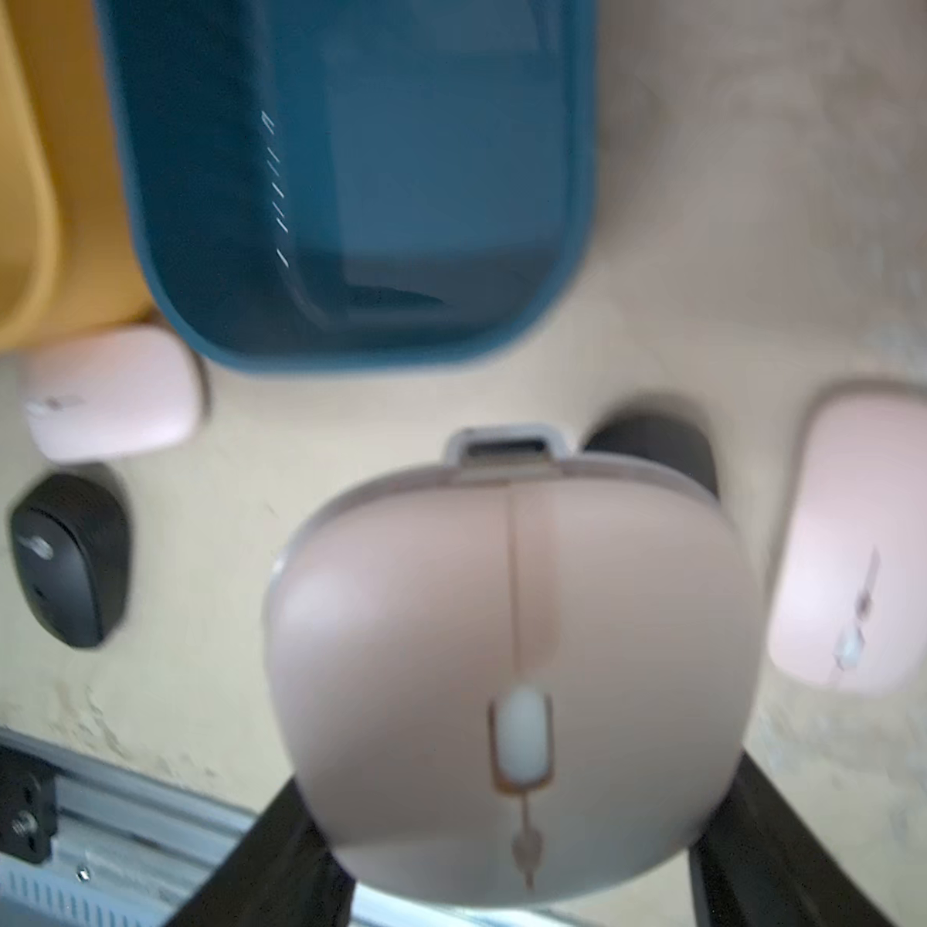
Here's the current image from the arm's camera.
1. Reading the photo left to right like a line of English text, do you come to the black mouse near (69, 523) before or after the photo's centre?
before
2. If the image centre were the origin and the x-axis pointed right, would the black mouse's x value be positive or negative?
negative
